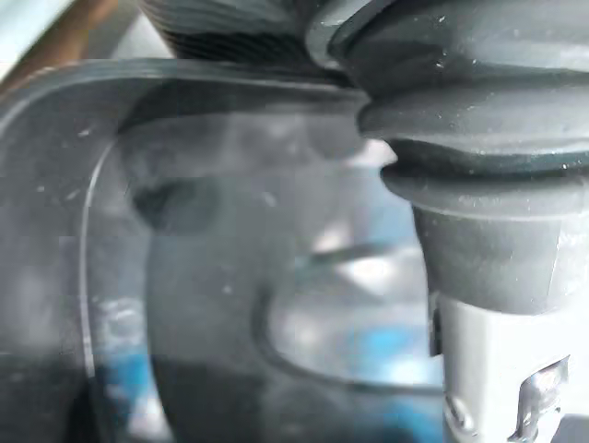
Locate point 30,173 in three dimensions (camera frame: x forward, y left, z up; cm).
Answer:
(13.3, 12.3, 2.2)

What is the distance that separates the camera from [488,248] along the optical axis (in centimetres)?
6.2

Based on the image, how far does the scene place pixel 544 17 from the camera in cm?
4.4

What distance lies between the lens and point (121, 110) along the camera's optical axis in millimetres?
129

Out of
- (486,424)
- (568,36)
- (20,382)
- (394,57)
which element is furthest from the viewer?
(20,382)

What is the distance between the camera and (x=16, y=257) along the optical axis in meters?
0.13

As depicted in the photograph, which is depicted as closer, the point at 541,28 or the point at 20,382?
the point at 541,28

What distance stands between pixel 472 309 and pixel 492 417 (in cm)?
6.4

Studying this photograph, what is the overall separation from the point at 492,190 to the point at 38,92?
5.12 inches

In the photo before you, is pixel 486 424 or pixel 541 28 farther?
pixel 486 424

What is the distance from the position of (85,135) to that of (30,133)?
0.03 metres

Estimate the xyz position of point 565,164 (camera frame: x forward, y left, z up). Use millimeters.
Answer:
(56, -57, 12)

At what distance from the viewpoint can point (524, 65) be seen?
53 millimetres

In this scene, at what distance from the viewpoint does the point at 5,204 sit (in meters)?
0.11

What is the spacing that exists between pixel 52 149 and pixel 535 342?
0.20 metres

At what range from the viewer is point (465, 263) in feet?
0.22

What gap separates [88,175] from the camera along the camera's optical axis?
0.15 m

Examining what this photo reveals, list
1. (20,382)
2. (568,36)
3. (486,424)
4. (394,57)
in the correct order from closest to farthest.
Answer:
(568,36), (394,57), (486,424), (20,382)

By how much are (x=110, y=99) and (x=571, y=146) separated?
144 mm

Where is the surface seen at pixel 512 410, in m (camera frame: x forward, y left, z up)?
(0.099, -0.083, -0.071)

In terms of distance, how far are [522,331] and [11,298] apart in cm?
17.1

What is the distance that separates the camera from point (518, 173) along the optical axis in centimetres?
5.9

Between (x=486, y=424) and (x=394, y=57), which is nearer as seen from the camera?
(x=394, y=57)
